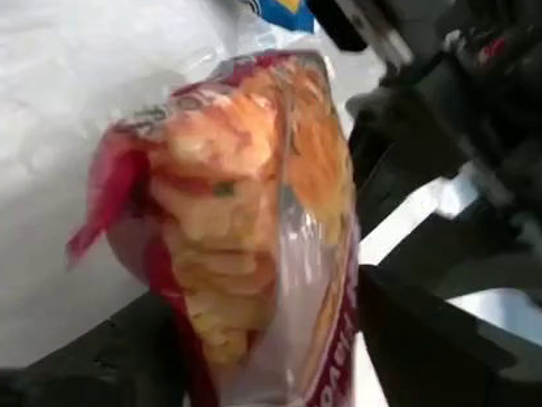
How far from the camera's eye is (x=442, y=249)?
0.548 ft

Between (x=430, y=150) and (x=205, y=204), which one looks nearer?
(x=205, y=204)

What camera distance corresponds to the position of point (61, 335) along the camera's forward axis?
9.5 centimetres

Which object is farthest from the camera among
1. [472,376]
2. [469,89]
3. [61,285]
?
[469,89]

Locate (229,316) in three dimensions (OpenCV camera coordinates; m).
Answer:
(-0.008, 0.020, 0.075)

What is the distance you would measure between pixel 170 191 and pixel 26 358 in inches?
2.15

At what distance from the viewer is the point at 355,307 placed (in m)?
0.10

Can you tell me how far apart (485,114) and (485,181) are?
25mm

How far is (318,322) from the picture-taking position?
0.270ft

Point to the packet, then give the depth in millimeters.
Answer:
[233, 235], 71 millimeters

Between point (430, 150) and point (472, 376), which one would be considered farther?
point (430, 150)

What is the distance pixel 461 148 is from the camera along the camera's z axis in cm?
14.5

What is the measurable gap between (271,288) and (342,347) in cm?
2.5

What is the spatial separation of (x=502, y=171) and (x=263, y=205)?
11.1cm

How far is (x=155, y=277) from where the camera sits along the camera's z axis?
75 mm

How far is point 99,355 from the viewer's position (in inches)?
2.34

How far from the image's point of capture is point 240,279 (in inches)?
2.90

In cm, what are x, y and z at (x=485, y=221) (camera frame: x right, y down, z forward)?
(8.1, 0.7, 16.7)
